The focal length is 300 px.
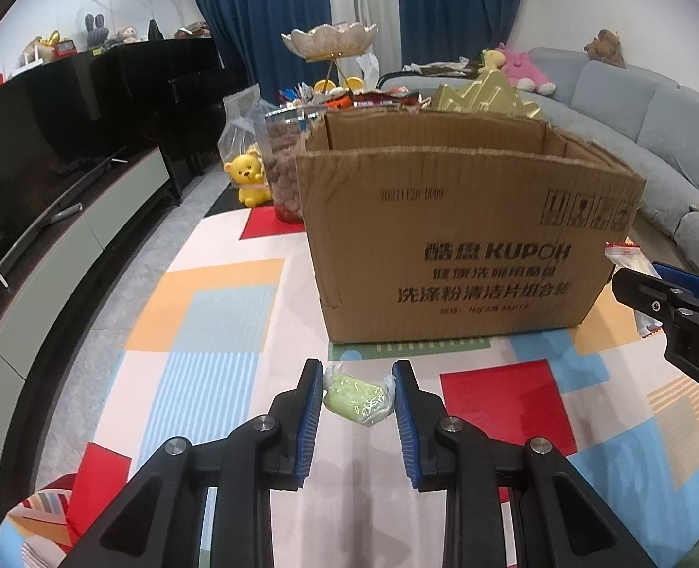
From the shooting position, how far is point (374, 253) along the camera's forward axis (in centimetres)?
17.3

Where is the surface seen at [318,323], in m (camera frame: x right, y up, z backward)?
(-0.027, -0.035, -0.263)

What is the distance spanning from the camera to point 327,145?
9.93 inches

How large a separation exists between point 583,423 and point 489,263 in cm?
15.1

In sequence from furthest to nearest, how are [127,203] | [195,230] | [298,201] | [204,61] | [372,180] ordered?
[204,61], [127,203], [195,230], [298,201], [372,180]

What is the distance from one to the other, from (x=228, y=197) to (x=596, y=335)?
0.571 m

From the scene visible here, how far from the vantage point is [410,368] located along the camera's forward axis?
0.112 metres

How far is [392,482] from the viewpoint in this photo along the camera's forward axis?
159mm

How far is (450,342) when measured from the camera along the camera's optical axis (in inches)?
9.18

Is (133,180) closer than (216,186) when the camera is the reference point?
Yes

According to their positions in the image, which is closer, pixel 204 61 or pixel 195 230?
pixel 195 230

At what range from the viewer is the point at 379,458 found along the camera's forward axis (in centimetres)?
17.2

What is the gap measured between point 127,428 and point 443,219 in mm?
303

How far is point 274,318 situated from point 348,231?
14.3cm

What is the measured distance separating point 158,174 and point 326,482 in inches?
67.24

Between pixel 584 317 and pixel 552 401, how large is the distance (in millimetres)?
88

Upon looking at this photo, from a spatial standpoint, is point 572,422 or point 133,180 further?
point 133,180

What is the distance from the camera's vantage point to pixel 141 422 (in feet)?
0.645

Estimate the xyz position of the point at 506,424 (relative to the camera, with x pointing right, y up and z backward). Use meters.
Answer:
(0.112, -0.100, -0.175)

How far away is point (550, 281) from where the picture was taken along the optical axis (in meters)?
0.181

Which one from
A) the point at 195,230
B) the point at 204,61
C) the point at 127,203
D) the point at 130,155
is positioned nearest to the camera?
the point at 195,230

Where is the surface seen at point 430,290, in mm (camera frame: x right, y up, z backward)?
(54, -4, -192)

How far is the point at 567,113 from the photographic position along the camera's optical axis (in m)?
1.045
